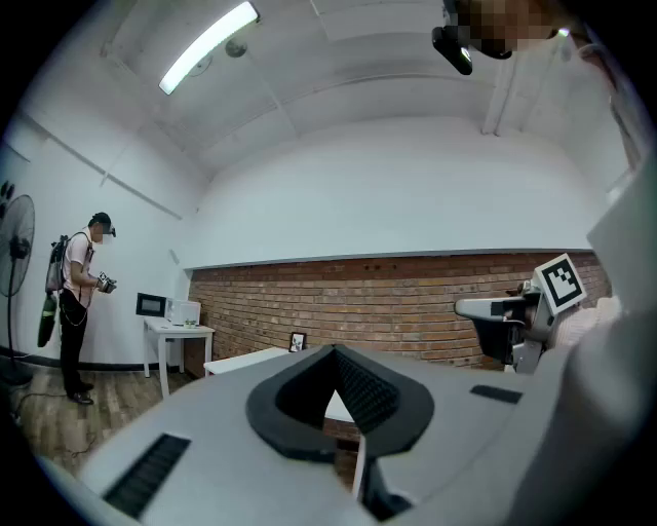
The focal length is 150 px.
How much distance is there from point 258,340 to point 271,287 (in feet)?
1.554

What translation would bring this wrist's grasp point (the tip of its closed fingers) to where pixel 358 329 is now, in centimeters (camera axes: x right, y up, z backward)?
(17.7, -37.6, -85.4)

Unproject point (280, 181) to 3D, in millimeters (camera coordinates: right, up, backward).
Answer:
(-510, 849, -1432)

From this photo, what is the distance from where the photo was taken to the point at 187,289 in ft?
5.533

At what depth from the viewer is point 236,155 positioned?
6.040 ft

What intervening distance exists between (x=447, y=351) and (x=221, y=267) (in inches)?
86.60

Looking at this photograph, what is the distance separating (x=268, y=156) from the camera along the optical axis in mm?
1686

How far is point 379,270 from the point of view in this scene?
1.036 meters

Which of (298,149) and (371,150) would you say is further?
(298,149)

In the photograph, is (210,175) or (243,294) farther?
(210,175)

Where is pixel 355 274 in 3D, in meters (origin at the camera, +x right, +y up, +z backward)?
(0.178, -0.076, -1.080)

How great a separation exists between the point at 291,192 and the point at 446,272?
141.1 cm

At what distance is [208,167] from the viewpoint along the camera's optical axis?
6.457 feet

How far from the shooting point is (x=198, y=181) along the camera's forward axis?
187.5cm

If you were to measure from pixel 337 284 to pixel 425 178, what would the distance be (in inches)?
41.14

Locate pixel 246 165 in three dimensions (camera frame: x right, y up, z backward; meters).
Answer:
(-1.179, 1.387, -1.810)

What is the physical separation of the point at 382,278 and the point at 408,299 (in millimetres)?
216

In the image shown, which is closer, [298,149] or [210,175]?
[298,149]

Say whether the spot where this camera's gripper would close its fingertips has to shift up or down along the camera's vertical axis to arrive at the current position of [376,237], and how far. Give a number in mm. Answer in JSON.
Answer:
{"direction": "up", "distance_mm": 223}

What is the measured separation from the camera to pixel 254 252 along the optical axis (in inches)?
49.46

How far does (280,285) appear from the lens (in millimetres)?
1247

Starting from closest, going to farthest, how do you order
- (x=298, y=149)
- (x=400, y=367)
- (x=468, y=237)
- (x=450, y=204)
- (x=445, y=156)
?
(x=400, y=367) → (x=468, y=237) → (x=450, y=204) → (x=445, y=156) → (x=298, y=149)

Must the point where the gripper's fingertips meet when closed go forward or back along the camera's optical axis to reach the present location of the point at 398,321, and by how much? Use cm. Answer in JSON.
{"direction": "forward", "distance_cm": 79.4}

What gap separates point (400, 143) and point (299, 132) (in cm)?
125.2

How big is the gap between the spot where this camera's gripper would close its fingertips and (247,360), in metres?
0.944

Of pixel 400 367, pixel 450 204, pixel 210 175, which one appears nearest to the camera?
pixel 400 367

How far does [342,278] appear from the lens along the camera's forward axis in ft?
3.612
